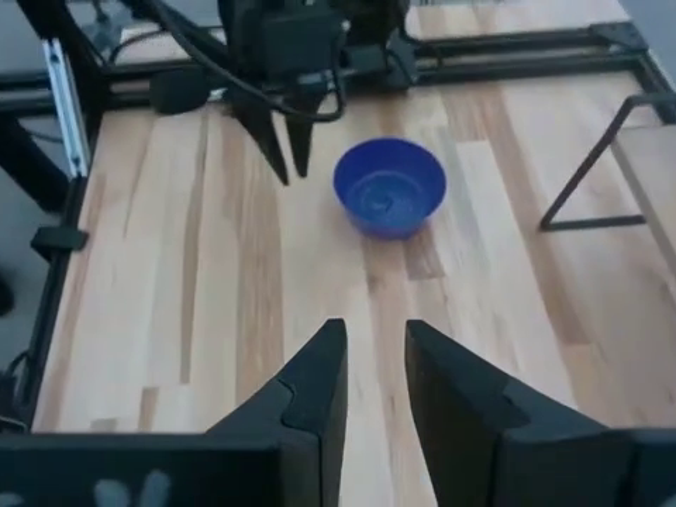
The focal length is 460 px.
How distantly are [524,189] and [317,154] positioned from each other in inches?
9.74

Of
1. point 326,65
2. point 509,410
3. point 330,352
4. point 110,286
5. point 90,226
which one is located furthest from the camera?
point 90,226

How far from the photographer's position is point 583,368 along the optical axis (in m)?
0.43

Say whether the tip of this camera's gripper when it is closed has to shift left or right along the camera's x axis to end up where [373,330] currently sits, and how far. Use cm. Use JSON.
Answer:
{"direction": "right", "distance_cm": 2.6}

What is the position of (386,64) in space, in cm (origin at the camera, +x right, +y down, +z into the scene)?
(6.2, -24.4, 59.0)

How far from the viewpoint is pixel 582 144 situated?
56.5 centimetres

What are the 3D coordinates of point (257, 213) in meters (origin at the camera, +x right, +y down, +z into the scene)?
(-0.092, -0.045, 0.519)

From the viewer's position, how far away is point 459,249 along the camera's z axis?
0.49 m

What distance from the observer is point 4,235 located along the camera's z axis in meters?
1.44

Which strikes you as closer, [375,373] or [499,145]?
[375,373]

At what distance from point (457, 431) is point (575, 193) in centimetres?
52.9

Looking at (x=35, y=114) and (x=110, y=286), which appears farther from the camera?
(x=35, y=114)

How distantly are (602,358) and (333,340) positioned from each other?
0.43 metres

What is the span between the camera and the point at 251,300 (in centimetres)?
46.4

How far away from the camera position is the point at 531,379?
42.1cm

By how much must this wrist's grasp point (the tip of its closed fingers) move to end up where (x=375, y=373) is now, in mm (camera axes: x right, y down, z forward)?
(25, 93, 316)

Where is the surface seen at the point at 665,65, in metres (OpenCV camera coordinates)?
(0.437, -0.251, 0.612)

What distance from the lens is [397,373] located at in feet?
1.40

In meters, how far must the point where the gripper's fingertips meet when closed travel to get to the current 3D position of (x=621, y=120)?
0.35

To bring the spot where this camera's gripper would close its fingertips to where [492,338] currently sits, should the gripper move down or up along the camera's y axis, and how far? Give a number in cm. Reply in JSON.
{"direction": "down", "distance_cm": 6.3}

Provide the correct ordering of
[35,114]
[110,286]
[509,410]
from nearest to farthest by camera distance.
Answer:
[509,410] < [110,286] < [35,114]

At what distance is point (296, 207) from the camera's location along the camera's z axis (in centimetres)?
52.2

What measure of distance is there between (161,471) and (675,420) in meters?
0.50

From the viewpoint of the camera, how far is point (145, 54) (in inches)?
25.33

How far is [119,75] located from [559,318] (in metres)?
0.62

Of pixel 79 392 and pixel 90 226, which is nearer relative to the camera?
pixel 79 392

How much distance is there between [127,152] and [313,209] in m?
0.25
